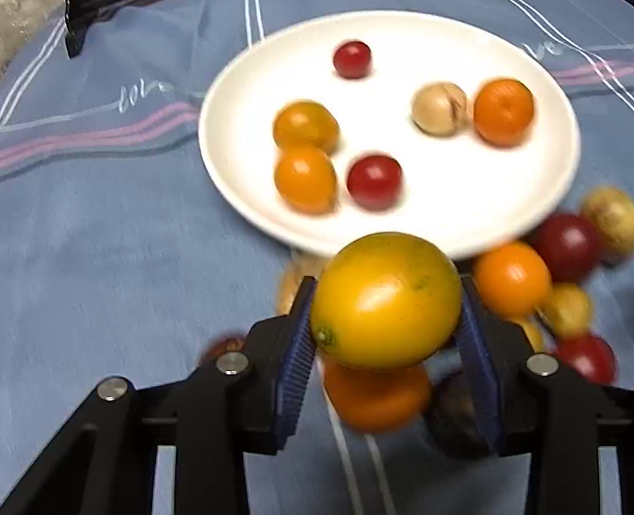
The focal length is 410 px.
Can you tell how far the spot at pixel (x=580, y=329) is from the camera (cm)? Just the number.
17.1

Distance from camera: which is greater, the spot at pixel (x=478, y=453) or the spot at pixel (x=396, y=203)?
spot at pixel (x=396, y=203)

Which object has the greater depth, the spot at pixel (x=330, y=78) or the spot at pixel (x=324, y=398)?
spot at pixel (x=330, y=78)

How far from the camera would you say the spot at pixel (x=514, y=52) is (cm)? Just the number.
27.3

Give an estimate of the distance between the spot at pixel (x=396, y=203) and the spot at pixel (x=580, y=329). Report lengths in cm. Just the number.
12.8

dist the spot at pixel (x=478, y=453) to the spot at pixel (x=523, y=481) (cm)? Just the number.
3.0

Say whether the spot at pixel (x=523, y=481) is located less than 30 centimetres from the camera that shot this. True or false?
True

